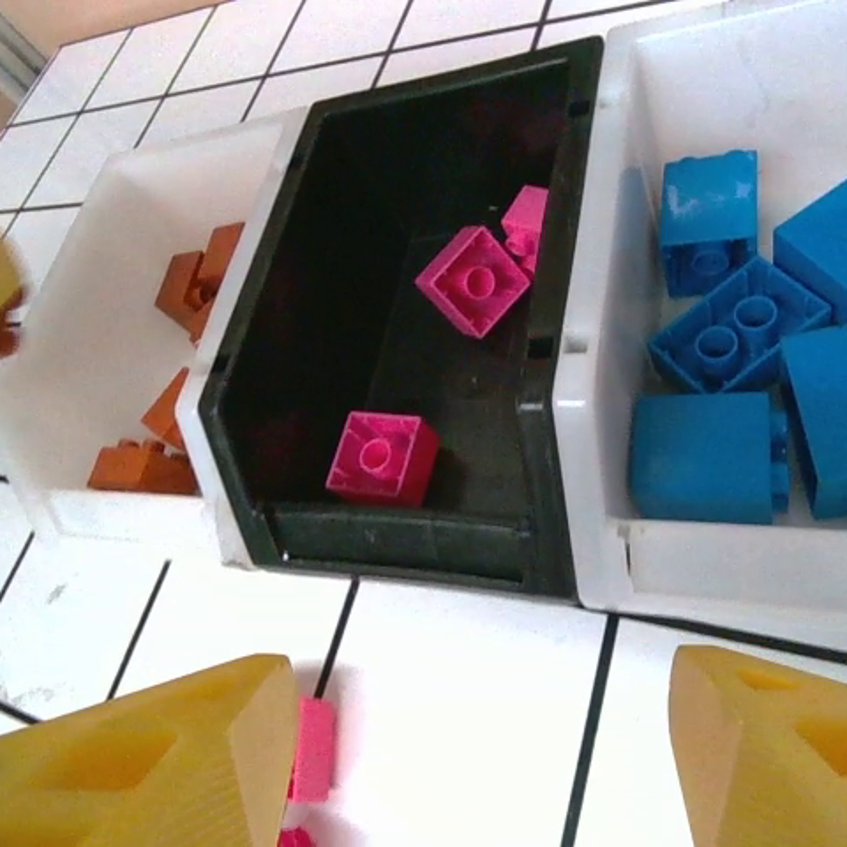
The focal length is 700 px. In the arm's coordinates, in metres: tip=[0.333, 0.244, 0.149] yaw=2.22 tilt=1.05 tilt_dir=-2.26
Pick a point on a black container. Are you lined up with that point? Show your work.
Black container: at (376, 537)
Where the gripper would land if lowered straight down: (657, 773)
Offset right in the picture ≈ -0.072 m
Offset up in the picture ≈ 0.069 m
Picture right, in the arm's axes = (cos(yaw), sin(yaw)) = (cos(2.22), sin(2.22)) = (-0.605, 0.797)
Picture up, in the arm's axes = (-sin(yaw), cos(yaw)) = (-0.797, -0.605)
Move = offset right · picture right + offset up · picture up = -0.072 · (-0.605, 0.797) + 0.069 · (-0.797, -0.605) = (-0.011, -0.099) m
Goal = tip + move = (0.333, 0.244) + (-0.011, -0.099) = (0.322, 0.145) m
Length of the move = √((-0.011)² + (-0.099)²) = 0.100 m
Lined up (within 0.02 m)? 0.100 ≥ 0.02, so no
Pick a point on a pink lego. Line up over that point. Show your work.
Pink lego: at (313, 750)
Where the gripper would land if lowered straight down: (657, 773)
Offset right in the picture ≈ -0.109 m
Offset up in the picture ≈ 0.010 m
Picture right, in the arm's axes = (cos(yaw), sin(yaw)) = (cos(2.22), sin(2.22)) = (-0.605, 0.797)
Picture up, in the arm's axes = (-sin(yaw), cos(yaw)) = (-0.797, -0.605)
Move = offset right · picture right + offset up · picture up = -0.109 · (-0.605, 0.797) + 0.010 · (-0.797, -0.605) = (0.058, -0.093) m
Goal = tip + move = (0.333, 0.244) + (0.058, -0.093) = (0.391, 0.151) m
Length of the move = √(0.058² + (-0.093)²) = 0.110 m
Already lined up (within 0.02 m)? 0.110 ≥ 0.02, so no
